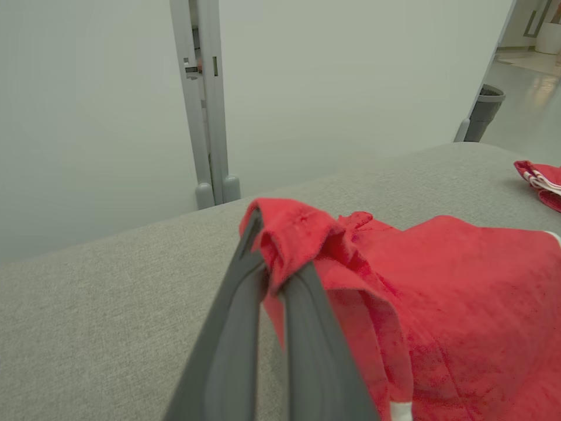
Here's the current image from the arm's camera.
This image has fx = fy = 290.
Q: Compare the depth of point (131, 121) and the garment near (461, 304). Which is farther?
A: point (131, 121)
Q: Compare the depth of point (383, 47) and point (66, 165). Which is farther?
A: point (383, 47)
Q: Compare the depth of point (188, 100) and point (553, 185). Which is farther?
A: point (188, 100)
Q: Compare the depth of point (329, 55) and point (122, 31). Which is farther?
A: point (329, 55)
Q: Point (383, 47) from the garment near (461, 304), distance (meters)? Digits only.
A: 0.704
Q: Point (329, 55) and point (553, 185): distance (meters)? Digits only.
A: 0.470
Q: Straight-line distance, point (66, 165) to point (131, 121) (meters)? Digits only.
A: 0.137
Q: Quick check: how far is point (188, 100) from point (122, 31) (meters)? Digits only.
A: 0.149
